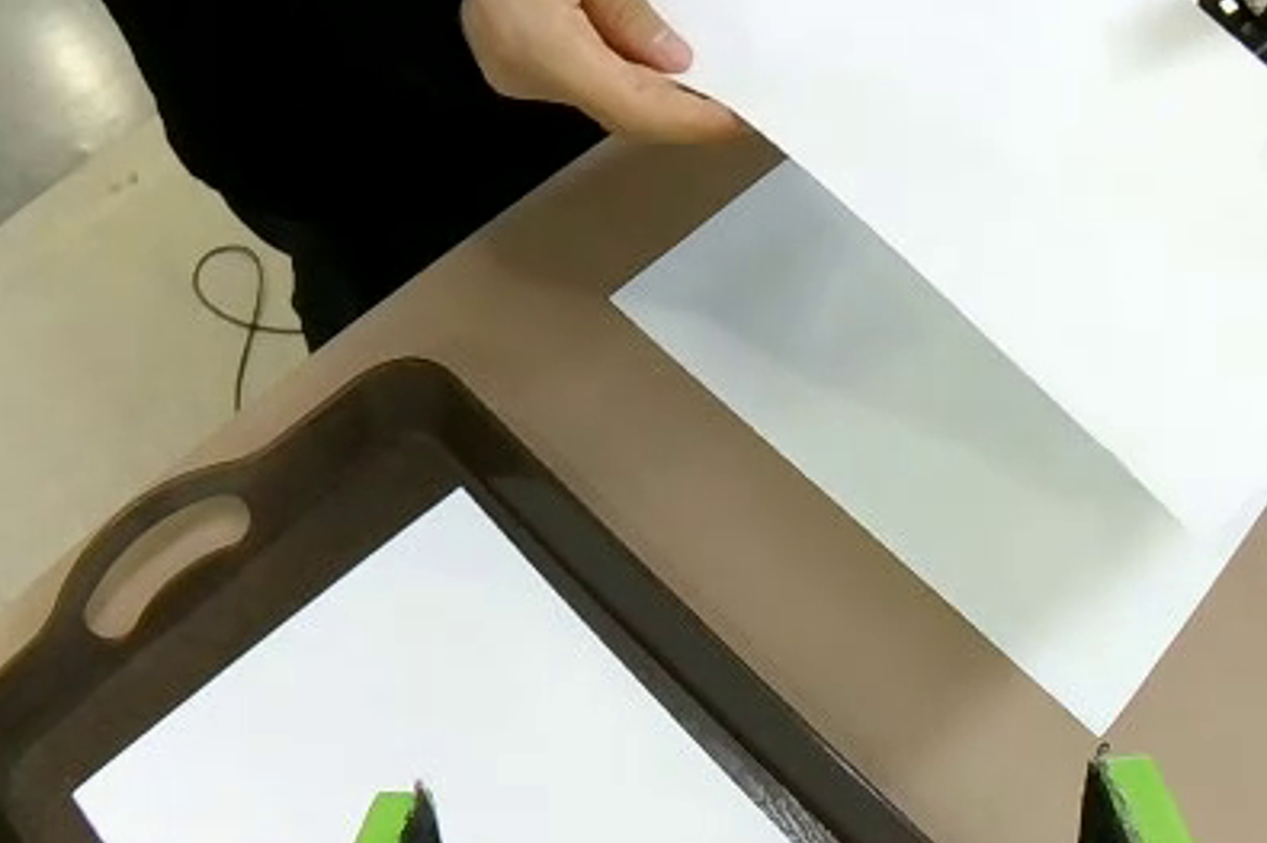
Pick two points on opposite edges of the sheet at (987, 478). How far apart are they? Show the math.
True size ~ 29.6 cm
Opposite edges: (675, 254), (1185, 621)
Size in the image = sqrt((1185 - 675)**2 + (621 - 254)**2) = 628 px
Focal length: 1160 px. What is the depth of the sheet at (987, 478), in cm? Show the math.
Distance from the camera = focal length * true size / size in the image = 1160 * 29.6 / 628 = 54.7 cm
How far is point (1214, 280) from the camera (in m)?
0.39
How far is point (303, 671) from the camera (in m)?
0.45
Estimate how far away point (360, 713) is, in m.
0.44
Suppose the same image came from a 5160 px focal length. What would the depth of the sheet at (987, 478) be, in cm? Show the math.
Distance from the camera = focal length * true size / size in the image = 5160 * 29.6 / 628 = 243.2 cm
